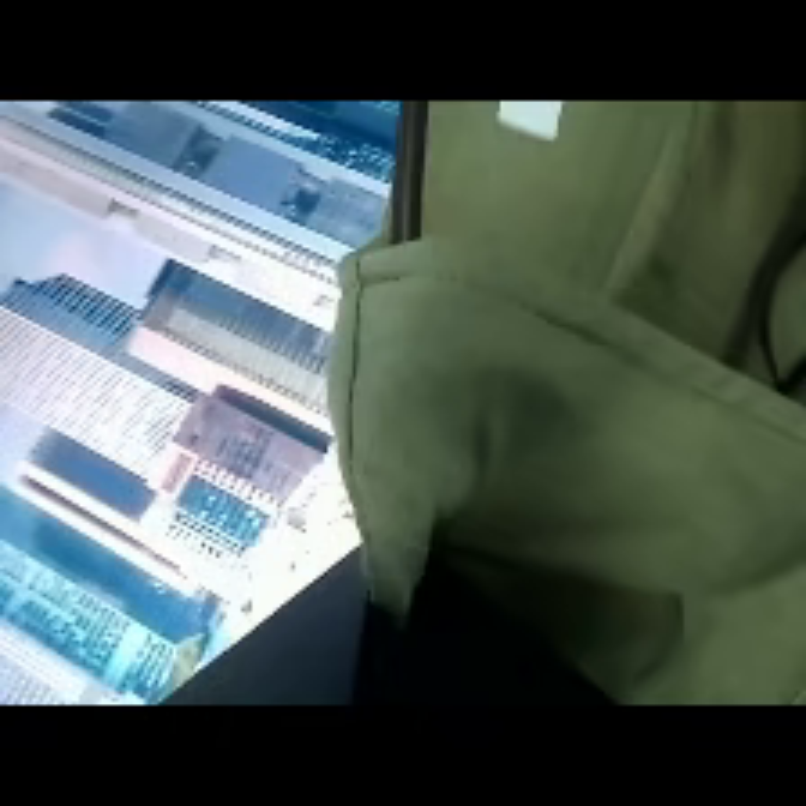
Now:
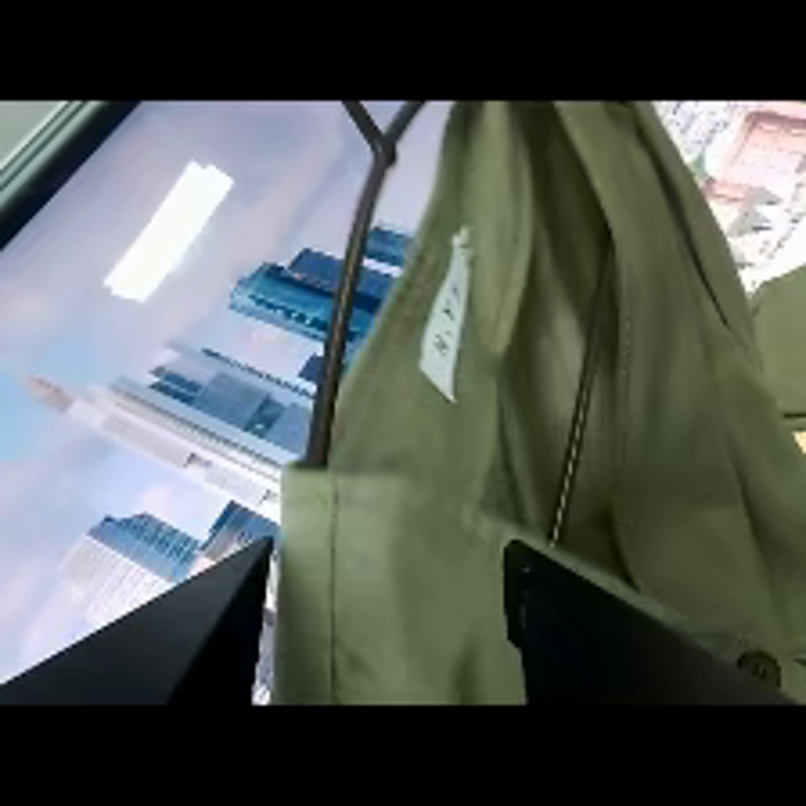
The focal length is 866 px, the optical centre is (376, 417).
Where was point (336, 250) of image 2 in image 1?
out of view
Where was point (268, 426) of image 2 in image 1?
[203, 165]
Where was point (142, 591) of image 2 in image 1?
[71, 368]
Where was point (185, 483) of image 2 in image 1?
[108, 238]
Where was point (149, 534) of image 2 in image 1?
[71, 300]
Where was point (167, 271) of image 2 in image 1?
out of view
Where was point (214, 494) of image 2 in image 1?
[146, 251]
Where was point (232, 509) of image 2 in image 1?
[170, 268]
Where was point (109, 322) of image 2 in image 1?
out of view
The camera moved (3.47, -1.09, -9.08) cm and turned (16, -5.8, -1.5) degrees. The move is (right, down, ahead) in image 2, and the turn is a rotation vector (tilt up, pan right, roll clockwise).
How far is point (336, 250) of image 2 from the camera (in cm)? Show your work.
Same point in image 1: out of view, so can't triangulate
Depth by eye ≈ 72.3 cm
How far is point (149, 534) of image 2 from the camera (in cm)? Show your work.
Same point in image 1: (71, 300)
Lens distortion: small
Corrected for the turn = (71, 300) rotated by (-16, 5.8, 1.5) degrees = (167, 537)
Parallax in x = 167 − 149 = 18 px
Pixels from centre = 167 − 376 = -209 px
Depth = (focal length × move right − pixels from centre × move ahead) / parallax = (866 × 3.47 − (-209) × (-9.08)) / 18 = (3005.02 − 1897.72) / 18 = 1107.3 / 18 = 61.5 cm
